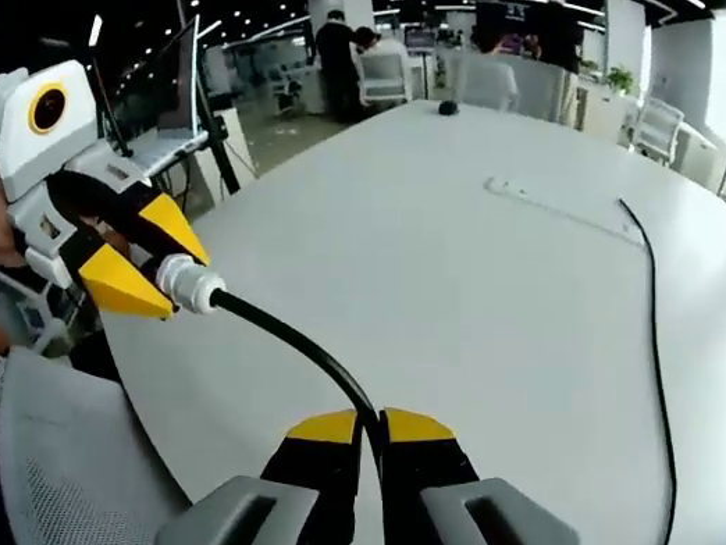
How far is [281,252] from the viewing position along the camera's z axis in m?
0.395

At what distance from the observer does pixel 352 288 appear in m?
0.331

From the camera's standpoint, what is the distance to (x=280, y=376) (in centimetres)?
26.1

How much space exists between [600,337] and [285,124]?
4.127 m

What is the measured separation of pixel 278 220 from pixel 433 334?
30.7cm

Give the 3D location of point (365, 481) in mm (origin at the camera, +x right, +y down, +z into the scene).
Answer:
(2, 160, 183)

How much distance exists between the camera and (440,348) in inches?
10.32

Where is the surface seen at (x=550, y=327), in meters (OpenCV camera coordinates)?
(0.191, 0.057, 0.255)

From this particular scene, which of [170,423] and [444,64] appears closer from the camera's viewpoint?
[170,423]

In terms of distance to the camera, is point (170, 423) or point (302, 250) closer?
point (170, 423)

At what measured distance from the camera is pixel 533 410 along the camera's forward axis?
200 mm

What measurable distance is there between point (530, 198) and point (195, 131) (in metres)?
0.595

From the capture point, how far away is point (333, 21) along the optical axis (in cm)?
233.8

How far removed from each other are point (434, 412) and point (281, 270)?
25.1 cm

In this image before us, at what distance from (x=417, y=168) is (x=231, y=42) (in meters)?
5.474

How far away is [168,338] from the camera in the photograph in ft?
1.002

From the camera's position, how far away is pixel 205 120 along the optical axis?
524 mm

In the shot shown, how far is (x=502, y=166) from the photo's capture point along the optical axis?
51.3cm

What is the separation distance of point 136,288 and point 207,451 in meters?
0.199

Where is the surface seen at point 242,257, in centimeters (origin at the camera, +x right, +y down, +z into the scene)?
(-17.3, -2.1, 39.9)

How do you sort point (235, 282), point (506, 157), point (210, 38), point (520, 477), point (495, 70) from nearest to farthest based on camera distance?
point (520, 477) < point (235, 282) < point (506, 157) < point (495, 70) < point (210, 38)

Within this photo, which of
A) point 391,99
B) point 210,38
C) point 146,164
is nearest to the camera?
point 146,164

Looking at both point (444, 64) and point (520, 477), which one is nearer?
point (520, 477)
